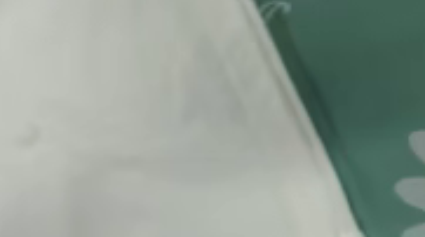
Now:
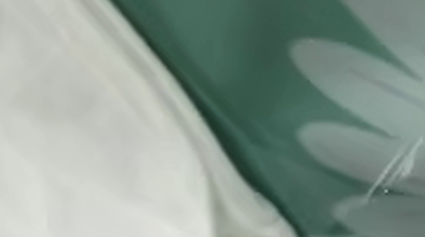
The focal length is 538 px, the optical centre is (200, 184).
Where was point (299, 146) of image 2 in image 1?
[393, 194]
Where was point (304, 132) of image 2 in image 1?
[400, 183]
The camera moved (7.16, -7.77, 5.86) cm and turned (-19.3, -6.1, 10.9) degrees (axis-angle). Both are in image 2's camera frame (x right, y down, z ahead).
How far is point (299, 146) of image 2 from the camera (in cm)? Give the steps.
In image 1: (393, 194)
Lens distortion: small
Corrected for the turn = (393, 194) rotated by (19.3, 6.1, -10.9) degrees = (456, -45)
Parallax in y = -45 − 146 = -191 px
Pixels from centre = -45 − 184 = -229 px
Depth = (focal length × move down − pixels from centre × move ahead) ÷ parallax = (538 × (-7.77) − (-229) × 5.86) ÷ (-191) = (-4180.26 − (-1341.94)) ÷ (-191) = -2838.32 ÷ (-191) = 14.9 cm
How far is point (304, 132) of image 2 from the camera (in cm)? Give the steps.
In image 1: (400, 183)
Lens distortion: small
Corrected for the turn = (400, 183) rotated by (19.3, 6.1, -10.9) degrees = (463, -60)
Parallax in y = -60 − 132 = -192 px
Pixels from centre = -60 − 184 = -244 px
Depth = (focal length × move down − pixels from centre × move ahead) ÷ parallax = (538 × (-7.77) − (-244) × 5.86) ÷ (-192) = (-4180.26 − (-1429.84)) ÷ (-192) = -2750.42 ÷ (-192) = 14.3 cm
